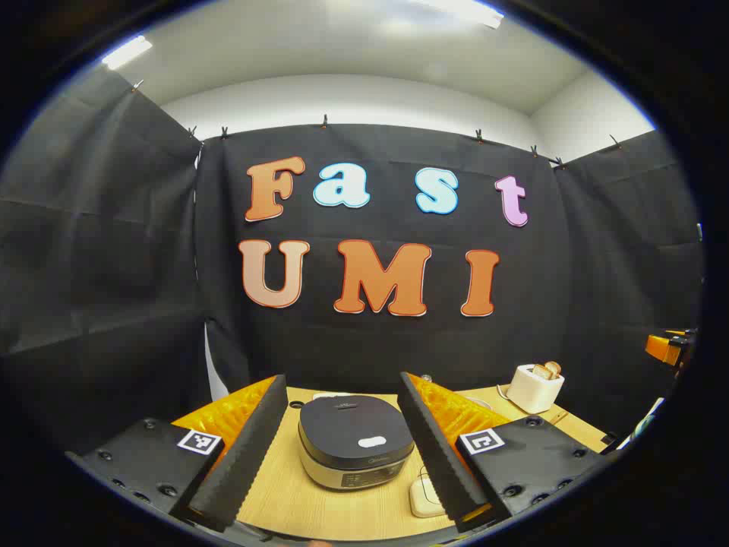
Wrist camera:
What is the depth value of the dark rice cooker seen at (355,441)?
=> It's roughly 33.5 cm from the lens.
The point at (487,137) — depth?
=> I'd estimate 87.8 cm.
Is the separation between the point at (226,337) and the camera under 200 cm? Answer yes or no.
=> Yes.
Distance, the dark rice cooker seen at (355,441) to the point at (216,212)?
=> 114.3 cm or so.
